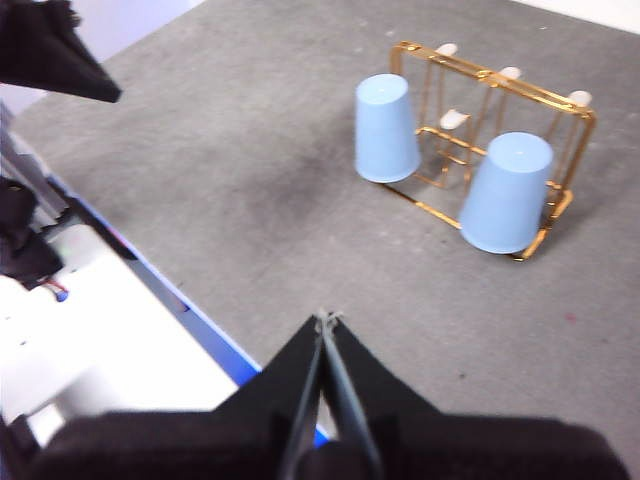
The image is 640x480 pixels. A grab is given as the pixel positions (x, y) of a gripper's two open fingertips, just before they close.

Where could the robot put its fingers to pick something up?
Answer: [[466, 172], [556, 192]]

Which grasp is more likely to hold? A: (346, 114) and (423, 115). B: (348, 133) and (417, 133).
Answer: A

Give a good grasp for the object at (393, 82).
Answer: [[348, 119], [421, 114]]

